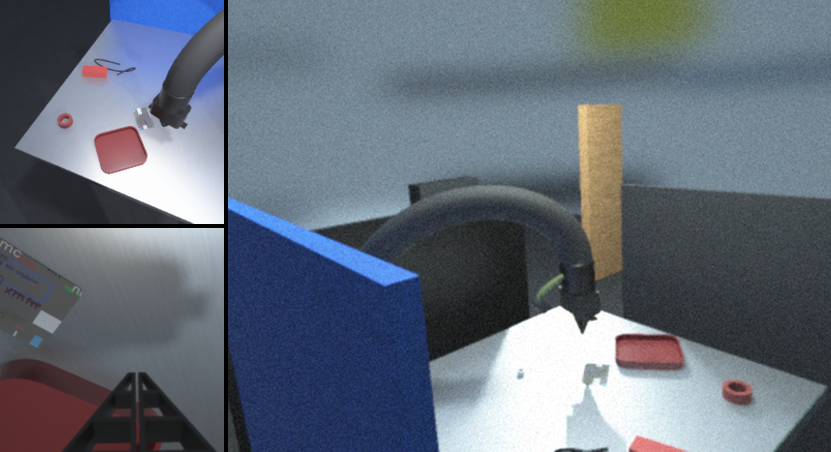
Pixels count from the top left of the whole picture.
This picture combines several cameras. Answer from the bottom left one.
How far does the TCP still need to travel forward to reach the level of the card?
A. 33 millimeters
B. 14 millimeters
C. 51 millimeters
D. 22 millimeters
C
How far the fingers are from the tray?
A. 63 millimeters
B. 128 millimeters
B
